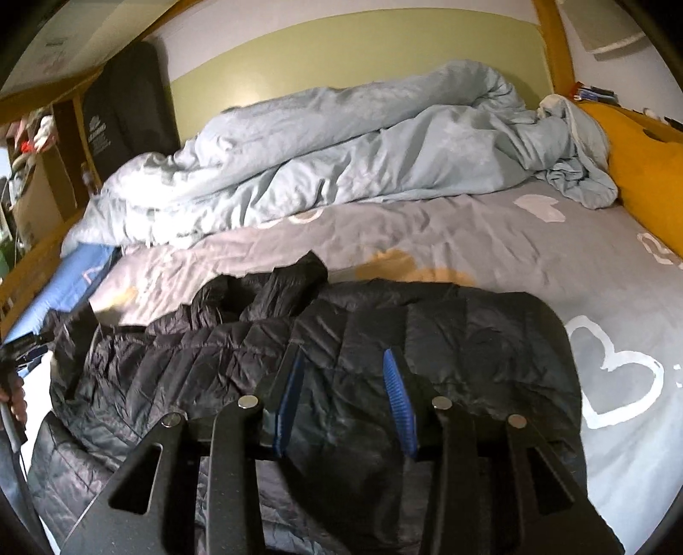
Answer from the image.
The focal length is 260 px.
**Question:** Point to the grey bed sheet.
**Answer:** (491, 239)

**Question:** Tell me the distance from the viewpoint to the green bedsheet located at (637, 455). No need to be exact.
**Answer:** not in the image

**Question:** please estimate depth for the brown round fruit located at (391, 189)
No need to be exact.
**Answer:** not in frame

